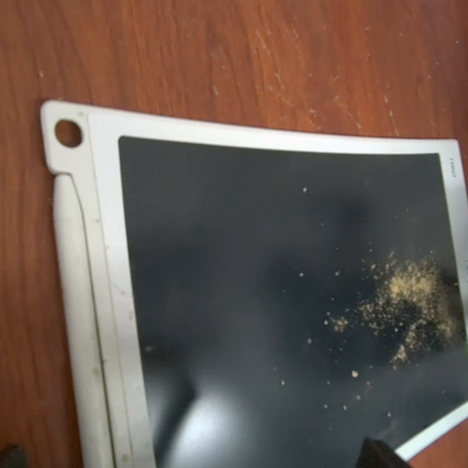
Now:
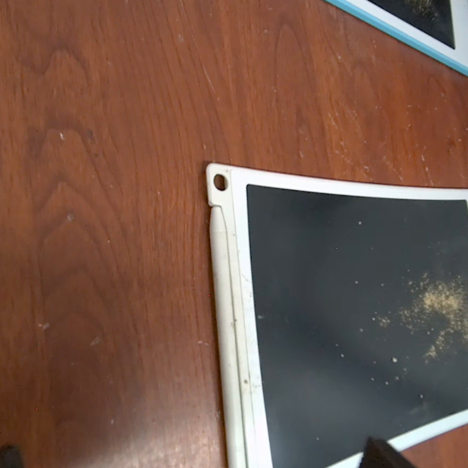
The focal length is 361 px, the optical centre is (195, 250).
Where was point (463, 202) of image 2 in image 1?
[436, 157]
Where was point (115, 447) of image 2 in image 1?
out of view
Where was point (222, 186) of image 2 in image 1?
[73, 140]
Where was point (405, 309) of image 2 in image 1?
[367, 303]
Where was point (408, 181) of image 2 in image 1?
[369, 130]
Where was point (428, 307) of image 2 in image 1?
[396, 296]
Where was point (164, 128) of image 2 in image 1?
out of view
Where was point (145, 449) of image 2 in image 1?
out of view
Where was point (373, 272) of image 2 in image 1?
[324, 256]
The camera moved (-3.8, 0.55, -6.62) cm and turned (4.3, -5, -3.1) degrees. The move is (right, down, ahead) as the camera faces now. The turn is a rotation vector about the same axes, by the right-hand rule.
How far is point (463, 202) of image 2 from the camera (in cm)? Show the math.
Same point in image 1: (436, 157)
Lens distortion: small, but non-square pixels can throw off triangulation
Depth by eye ≈ 27.1 cm
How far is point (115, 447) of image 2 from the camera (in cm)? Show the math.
Same point in image 1: out of view, so can't triangulate
Depth by eye ≈ 14.4 cm
